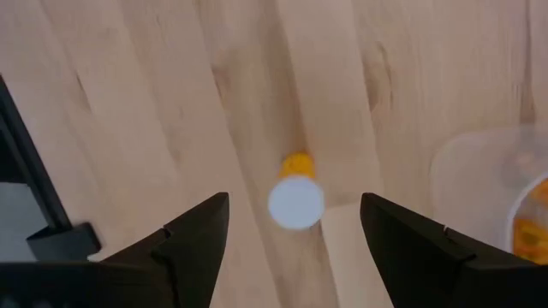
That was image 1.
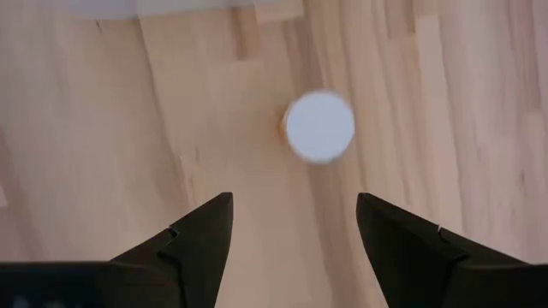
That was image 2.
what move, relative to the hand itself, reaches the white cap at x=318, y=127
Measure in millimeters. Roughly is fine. 20 to the right / 9 up / 82 forward
